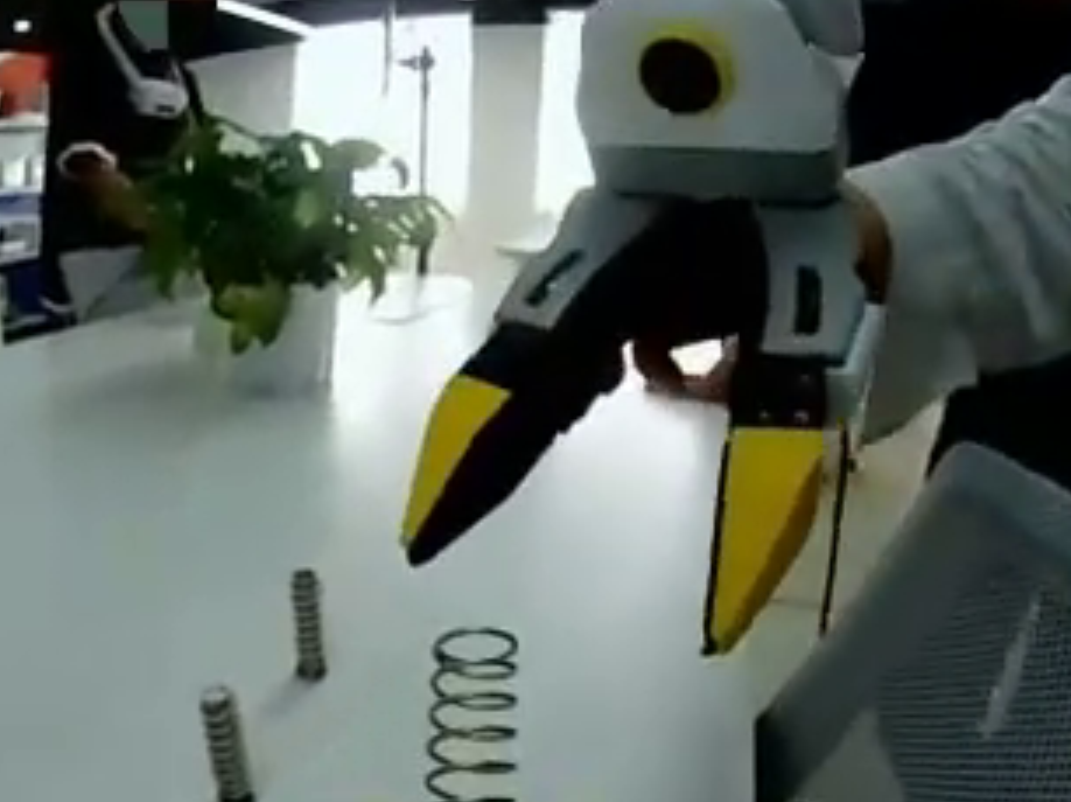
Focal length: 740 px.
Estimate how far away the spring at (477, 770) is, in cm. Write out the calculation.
Physical span: about 3.9 cm
Endpoints: (425, 770), (516, 770)
Span in pixels = 516 - 425 = 91 px
Distance from the camera = focal length * physical span / span in pixels = 740 * 3.9 / 91 = 31.7 cm
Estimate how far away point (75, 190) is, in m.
1.268
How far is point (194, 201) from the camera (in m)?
0.721
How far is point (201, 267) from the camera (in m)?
0.742
